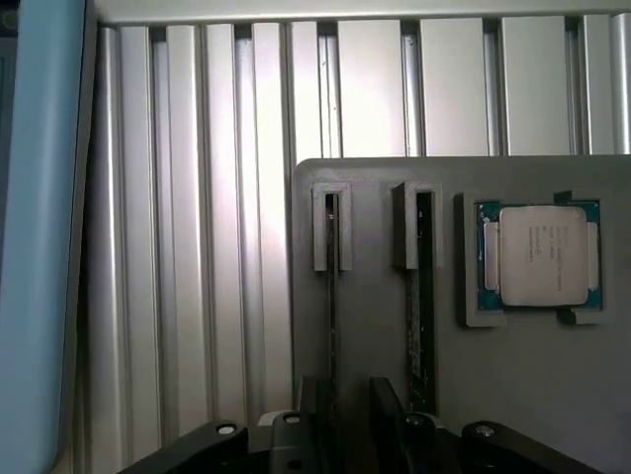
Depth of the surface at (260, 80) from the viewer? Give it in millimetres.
Roughly 189 mm from the viewpoint.
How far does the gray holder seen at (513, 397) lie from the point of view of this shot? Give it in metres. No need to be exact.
0.17 m from the camera.
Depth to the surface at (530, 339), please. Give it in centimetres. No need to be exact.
Estimated at 18 cm.
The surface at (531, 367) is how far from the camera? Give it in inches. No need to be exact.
Approximately 7 in.
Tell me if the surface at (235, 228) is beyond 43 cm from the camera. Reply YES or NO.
NO.
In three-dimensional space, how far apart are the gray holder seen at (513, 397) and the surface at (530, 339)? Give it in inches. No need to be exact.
It's about 1 in.
